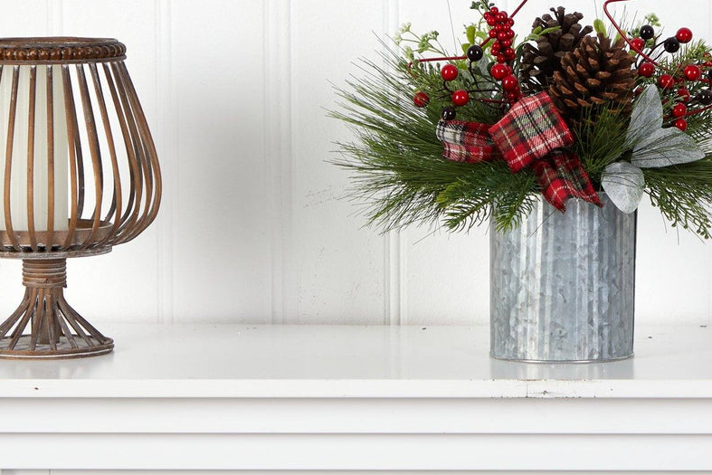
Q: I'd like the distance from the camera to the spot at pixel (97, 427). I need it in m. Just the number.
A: 1.7
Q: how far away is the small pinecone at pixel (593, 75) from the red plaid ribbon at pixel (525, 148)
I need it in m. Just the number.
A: 0.1
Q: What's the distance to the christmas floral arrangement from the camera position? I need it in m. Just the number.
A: 1.7
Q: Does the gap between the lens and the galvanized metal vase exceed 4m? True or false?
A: False.
